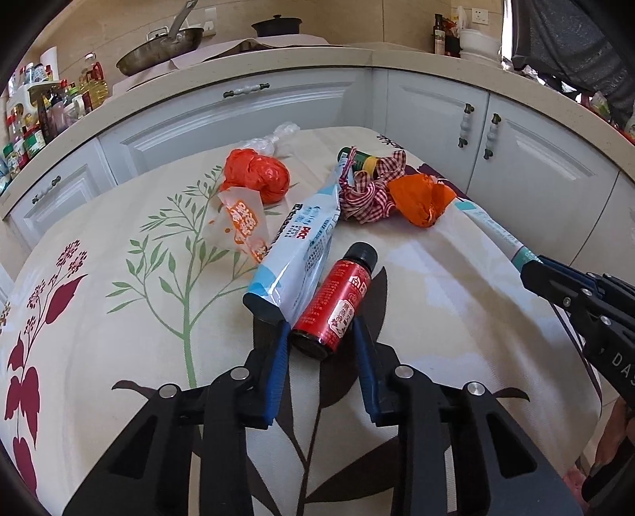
The range from the camera to the red bag at 254,177 is 7.1 in.
From where the picture was taken, the small red bottle at 337,302 is about 4.5 in away.
Looking at the orange bag at 420,199 and the blue-white pouch at 297,246, what sits nearer the lens is the blue-white pouch.
Given the checked ribbon at 365,195 and the printed wrapper at 242,222, the farther one from the lens is the checked ribbon.
From where the picture was taken, the spot at pixel 187,158 is about 13.1 in away.
The camera is separated from the green-capped bottle at 357,157 by 9.1 in.
In the real scene, the spot at pixel 231,399 and the small red bottle at 337,302 are separated by 2.7 in, point to point.
